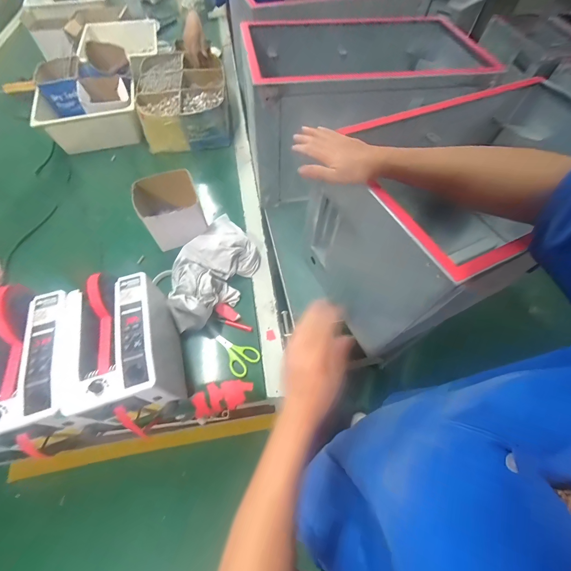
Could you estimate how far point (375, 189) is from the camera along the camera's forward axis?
36.5 centimetres

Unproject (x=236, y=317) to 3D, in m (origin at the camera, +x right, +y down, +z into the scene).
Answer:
(-0.105, 0.070, 0.591)

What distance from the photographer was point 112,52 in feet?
3.052

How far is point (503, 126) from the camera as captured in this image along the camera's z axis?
626mm

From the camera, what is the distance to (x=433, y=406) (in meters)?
0.276

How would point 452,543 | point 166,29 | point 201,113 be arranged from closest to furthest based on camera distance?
1. point 452,543
2. point 201,113
3. point 166,29

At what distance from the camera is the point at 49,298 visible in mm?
466

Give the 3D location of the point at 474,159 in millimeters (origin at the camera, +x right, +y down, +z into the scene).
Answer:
(217, -145, 314)

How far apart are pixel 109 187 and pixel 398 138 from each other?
0.780 meters

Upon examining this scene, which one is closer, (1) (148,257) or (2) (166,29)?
(1) (148,257)

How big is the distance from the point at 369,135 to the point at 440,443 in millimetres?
461

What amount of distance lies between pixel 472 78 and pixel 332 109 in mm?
294

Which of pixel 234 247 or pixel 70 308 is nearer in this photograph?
pixel 70 308

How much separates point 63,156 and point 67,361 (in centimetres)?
77.7

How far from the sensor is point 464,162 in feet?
1.048

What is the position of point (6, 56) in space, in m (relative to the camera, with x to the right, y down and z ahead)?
(-1.088, -0.896, 1.068)

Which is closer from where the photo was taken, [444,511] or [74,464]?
[444,511]

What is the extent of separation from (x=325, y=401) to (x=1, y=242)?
895mm

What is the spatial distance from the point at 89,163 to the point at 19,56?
0.727 meters

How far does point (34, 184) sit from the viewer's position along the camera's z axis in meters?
0.794

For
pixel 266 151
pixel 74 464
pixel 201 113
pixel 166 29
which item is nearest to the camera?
pixel 266 151

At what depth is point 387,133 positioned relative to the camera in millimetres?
479

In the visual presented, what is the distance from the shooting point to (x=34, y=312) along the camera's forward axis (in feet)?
1.482
